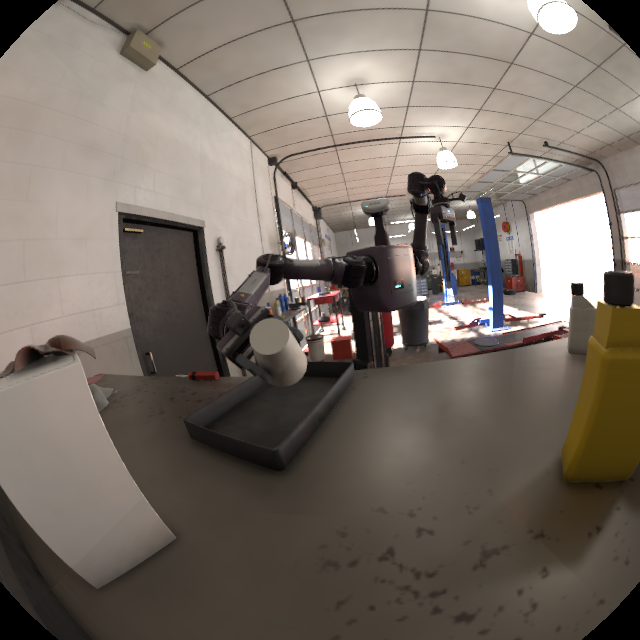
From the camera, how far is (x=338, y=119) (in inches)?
113.94

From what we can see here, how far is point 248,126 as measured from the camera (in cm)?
273.3

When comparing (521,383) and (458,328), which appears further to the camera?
(458,328)

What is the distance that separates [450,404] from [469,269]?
14032mm

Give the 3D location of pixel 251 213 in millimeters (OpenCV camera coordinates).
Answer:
(-944, -1468, 3134)

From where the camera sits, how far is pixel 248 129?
2.811 meters

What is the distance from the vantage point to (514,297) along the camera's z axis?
22.174ft

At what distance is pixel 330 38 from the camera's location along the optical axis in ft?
4.198

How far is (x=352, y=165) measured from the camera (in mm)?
4716

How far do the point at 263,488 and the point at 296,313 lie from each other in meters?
3.233

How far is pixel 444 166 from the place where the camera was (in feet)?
11.904

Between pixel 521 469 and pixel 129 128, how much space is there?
2381 millimetres

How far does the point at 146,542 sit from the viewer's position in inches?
4.98

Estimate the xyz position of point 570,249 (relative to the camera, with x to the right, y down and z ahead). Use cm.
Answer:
(2110.3, -593.9, 1273.6)

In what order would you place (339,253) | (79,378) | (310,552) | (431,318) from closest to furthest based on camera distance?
1. (79,378)
2. (310,552)
3. (431,318)
4. (339,253)

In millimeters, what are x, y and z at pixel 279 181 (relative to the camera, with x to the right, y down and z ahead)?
(-820, -2805, 4468)

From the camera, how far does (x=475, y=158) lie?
4.097 m

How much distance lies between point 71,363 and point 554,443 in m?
0.500

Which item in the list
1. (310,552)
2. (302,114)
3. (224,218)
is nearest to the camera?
(310,552)

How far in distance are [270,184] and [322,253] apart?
4659mm

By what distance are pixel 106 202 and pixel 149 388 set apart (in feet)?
4.200

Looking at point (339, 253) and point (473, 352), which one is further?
point (339, 253)

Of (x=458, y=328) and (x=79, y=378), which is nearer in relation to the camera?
(x=79, y=378)
